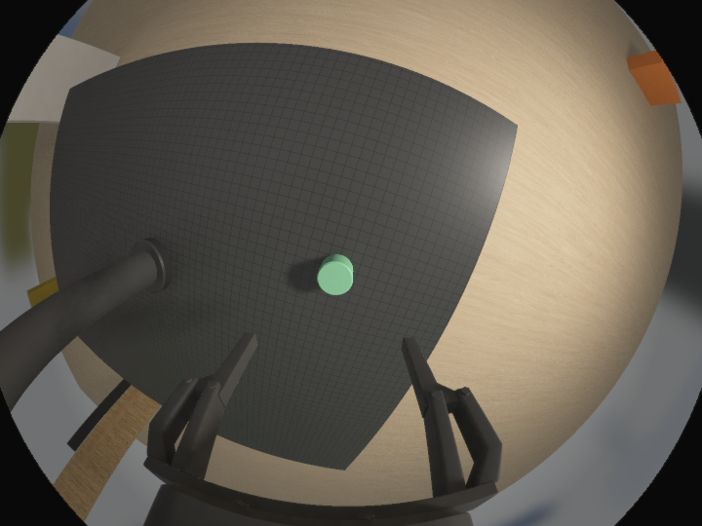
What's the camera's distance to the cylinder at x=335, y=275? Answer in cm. 25.0cm
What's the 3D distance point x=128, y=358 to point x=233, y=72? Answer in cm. 67.2cm
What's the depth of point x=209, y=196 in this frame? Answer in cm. 25.6cm
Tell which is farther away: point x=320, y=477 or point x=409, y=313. point x=320, y=477
